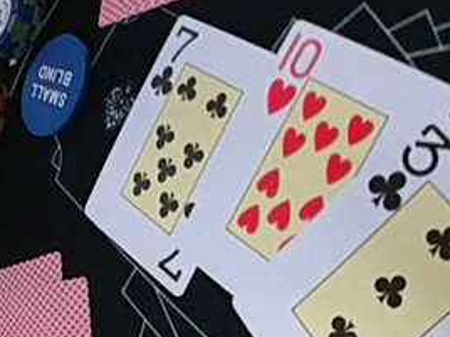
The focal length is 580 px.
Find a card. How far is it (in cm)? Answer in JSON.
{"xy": [204, 91], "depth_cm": 20.3}
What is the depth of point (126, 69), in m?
0.23
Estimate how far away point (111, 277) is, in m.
0.21
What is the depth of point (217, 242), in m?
0.19
